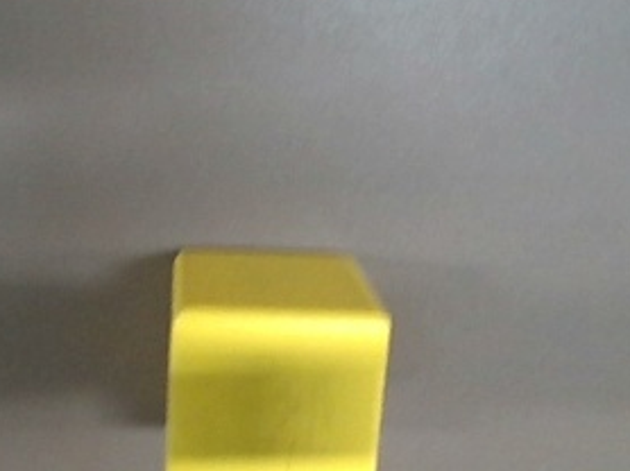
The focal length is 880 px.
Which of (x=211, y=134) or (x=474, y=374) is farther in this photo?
(x=474, y=374)

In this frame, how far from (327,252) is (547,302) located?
0.066m

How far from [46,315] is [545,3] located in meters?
0.161

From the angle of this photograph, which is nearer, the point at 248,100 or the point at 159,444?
the point at 248,100

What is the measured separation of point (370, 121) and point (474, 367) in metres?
0.080

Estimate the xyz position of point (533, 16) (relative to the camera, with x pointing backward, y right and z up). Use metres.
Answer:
(-0.239, 0.058, 0.059)

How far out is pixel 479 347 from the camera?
26.3cm

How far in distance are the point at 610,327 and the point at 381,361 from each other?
0.094 meters

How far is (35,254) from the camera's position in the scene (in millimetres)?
238

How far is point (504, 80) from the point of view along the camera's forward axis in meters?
0.243

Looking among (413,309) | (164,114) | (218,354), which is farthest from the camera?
(413,309)

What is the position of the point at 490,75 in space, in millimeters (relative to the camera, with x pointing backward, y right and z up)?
(-242, 47, 43)

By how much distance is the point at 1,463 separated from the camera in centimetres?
25.2

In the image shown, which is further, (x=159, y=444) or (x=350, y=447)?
(x=159, y=444)

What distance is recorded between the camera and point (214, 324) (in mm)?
198

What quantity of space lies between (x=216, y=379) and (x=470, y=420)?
9.8cm

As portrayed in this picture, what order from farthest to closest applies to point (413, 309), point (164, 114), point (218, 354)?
point (413, 309) → point (164, 114) → point (218, 354)

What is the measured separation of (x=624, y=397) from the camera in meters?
0.273

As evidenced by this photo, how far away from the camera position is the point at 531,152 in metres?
0.249

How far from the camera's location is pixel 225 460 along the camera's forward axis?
206mm

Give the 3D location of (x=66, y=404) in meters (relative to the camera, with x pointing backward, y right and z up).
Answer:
(-0.251, -0.072, -0.049)

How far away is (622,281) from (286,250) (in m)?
0.097

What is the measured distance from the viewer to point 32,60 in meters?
0.224
